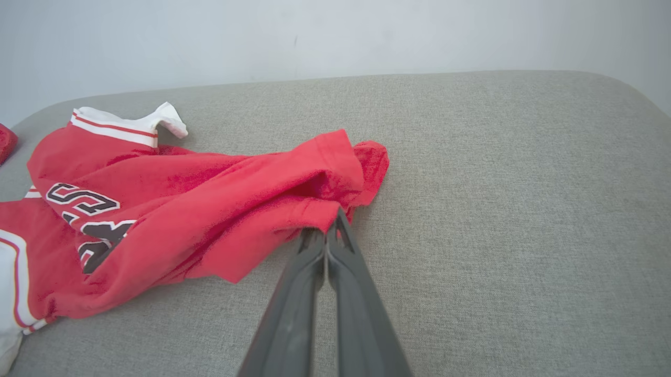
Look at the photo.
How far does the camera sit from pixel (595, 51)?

Around 440 mm.

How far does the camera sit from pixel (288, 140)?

Around 282 mm.

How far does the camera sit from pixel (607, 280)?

Around 162 mm.

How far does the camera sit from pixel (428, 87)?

Around 327 mm.

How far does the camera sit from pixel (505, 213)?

Around 198 mm.

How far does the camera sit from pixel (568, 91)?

Around 295 mm.

